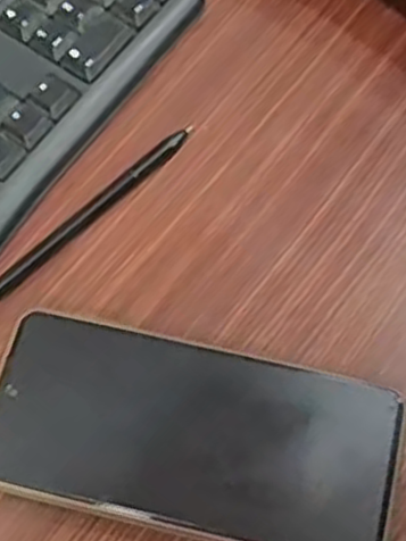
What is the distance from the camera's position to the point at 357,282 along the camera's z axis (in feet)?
1.230

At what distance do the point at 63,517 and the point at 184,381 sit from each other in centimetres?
7.3

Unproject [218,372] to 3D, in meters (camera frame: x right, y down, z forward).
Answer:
(0.007, 0.042, 0.345)

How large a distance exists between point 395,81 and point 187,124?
10.4 centimetres

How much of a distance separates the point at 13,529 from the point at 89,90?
200mm

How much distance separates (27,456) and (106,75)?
7.14 inches

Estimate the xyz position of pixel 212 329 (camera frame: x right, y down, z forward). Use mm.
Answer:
(4, 25, 365)

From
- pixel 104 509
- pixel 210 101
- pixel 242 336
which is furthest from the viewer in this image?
pixel 210 101

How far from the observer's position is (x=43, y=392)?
1.116 ft

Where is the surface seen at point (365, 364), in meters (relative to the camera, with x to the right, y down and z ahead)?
(0.069, 0.040, 0.358)

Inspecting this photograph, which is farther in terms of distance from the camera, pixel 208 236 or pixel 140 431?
pixel 208 236

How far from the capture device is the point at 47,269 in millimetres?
372

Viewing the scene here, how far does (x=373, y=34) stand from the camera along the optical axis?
17.06 inches

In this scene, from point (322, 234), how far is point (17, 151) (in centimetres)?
14.1

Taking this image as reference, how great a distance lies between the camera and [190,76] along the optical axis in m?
0.418

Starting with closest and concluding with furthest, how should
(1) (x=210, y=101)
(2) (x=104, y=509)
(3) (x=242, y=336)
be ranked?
(2) (x=104, y=509), (3) (x=242, y=336), (1) (x=210, y=101)

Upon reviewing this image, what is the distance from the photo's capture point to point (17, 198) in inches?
14.92

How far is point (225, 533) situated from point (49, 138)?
0.192m

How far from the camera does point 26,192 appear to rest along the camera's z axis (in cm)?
38.1

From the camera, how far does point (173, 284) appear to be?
1.222 ft

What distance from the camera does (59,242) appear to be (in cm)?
37.8

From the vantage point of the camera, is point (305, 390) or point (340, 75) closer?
point (305, 390)
